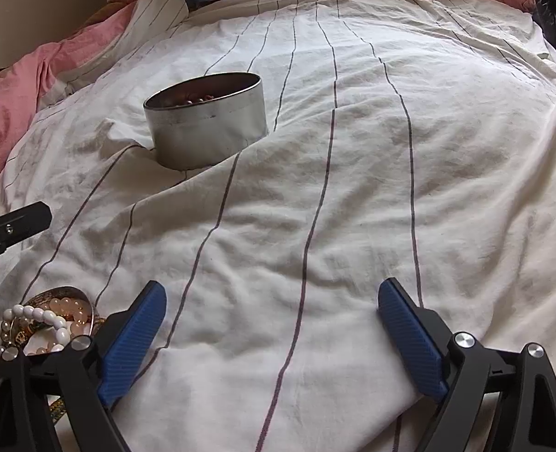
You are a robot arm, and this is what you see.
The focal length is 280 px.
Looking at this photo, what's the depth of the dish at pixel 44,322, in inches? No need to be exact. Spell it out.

Four inches.

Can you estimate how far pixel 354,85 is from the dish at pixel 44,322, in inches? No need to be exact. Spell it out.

Twelve inches.

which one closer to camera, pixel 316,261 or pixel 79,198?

Pixel 316,261.

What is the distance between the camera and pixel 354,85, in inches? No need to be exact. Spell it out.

Nine inches.

